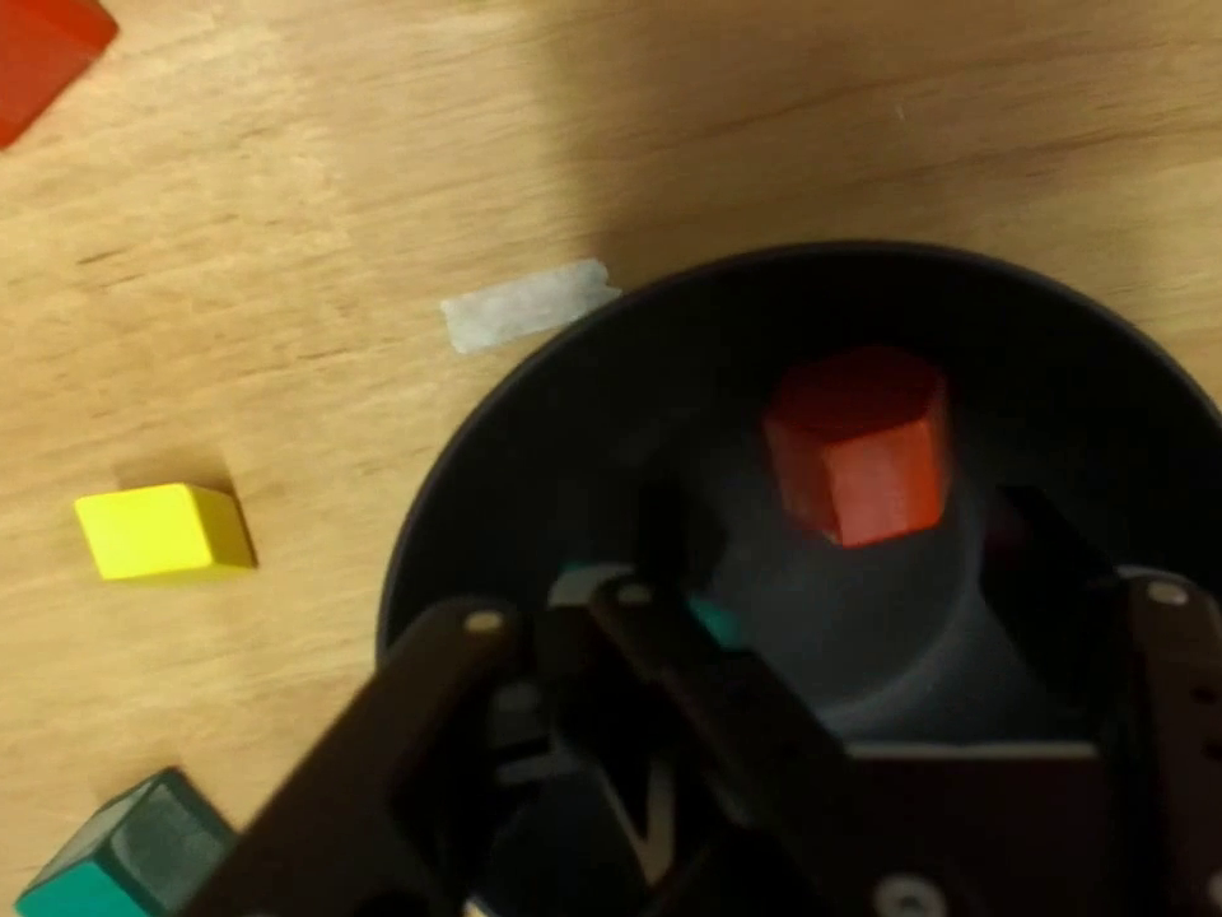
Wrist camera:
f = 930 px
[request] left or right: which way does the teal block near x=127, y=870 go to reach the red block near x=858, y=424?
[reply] right
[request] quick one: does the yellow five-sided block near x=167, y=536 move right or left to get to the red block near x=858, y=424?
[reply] right
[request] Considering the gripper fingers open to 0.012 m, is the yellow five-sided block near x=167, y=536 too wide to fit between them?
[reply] yes
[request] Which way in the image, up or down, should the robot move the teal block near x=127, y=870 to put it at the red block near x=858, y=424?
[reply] up
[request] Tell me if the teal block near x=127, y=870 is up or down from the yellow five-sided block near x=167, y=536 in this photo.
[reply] down
